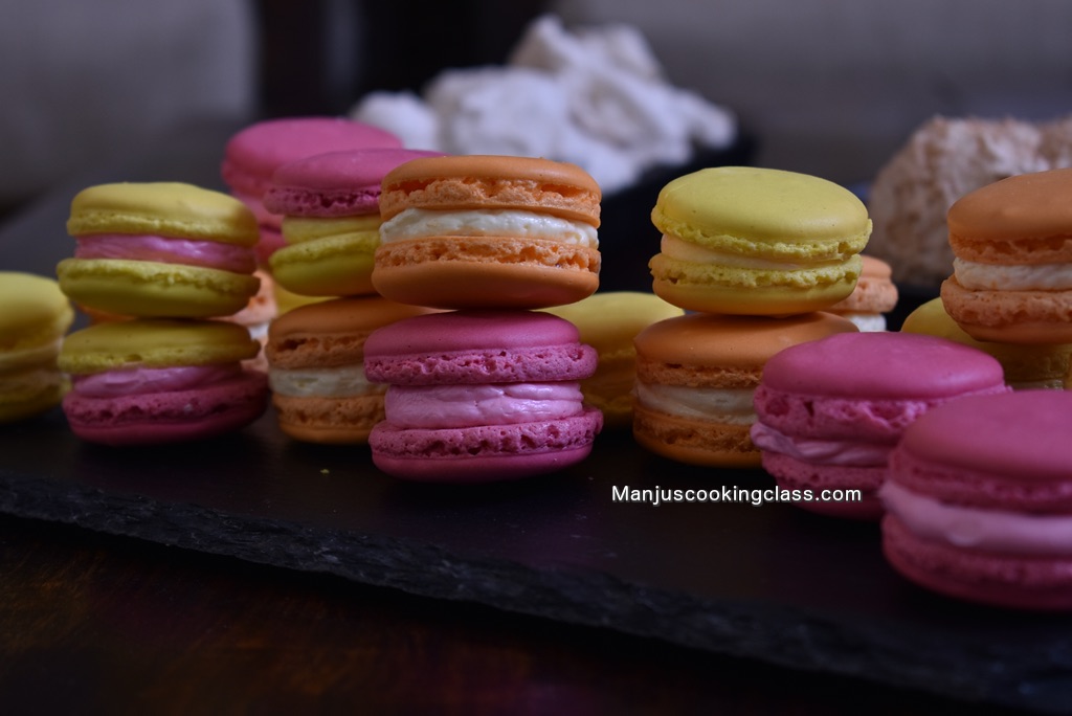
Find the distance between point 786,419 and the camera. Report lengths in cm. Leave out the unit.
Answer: 31.6
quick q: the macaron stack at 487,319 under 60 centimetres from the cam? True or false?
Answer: True.
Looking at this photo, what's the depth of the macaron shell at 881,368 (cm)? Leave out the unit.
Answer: 31.0
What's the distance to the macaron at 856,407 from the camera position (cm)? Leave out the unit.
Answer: 30.7
